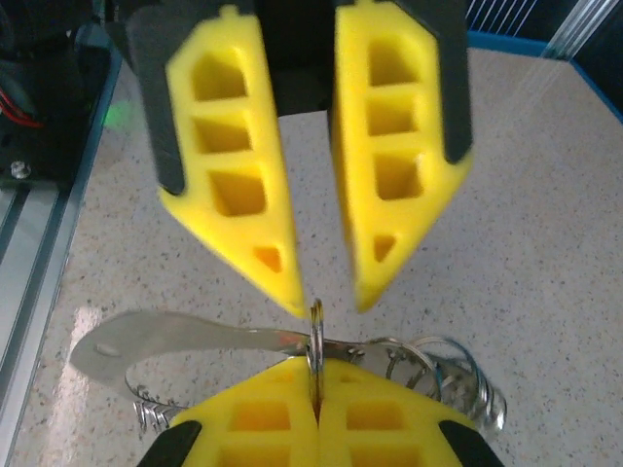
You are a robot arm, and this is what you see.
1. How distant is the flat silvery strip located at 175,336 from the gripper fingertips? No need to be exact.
8 inches
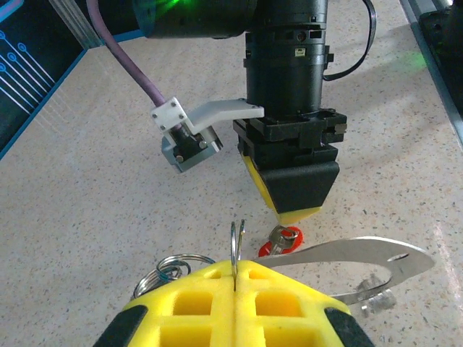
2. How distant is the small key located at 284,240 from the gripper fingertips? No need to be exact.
7 inches
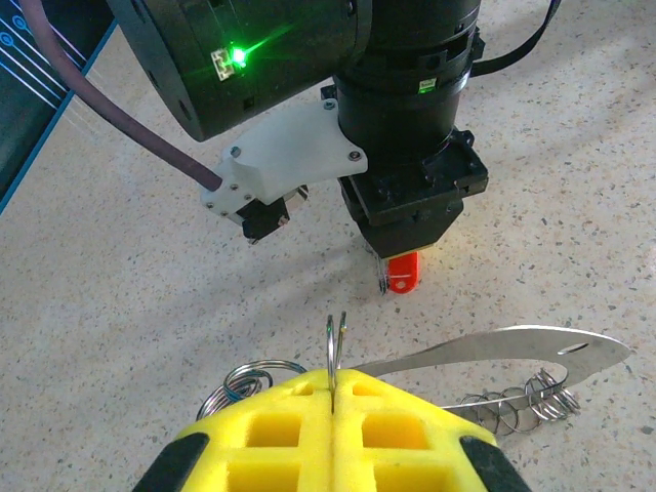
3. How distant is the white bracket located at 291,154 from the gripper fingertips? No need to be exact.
5 inches
